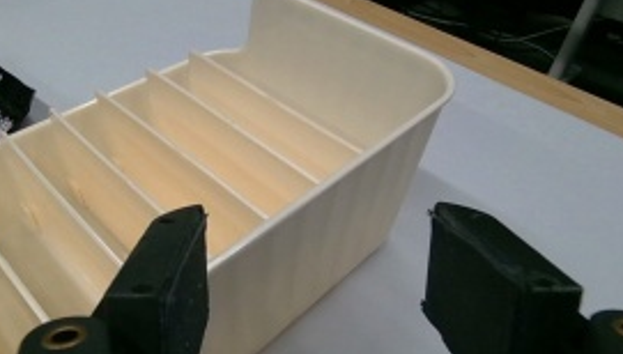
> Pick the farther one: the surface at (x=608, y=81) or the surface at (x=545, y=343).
the surface at (x=608, y=81)
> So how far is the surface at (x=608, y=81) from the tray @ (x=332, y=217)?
1.903 metres
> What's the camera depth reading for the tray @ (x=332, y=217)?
0.172 metres
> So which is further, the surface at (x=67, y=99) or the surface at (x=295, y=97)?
the surface at (x=67, y=99)
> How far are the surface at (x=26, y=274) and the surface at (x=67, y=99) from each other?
0.149 metres
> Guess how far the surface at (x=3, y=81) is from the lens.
0.311 metres
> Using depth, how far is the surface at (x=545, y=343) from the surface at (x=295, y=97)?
0.213 metres
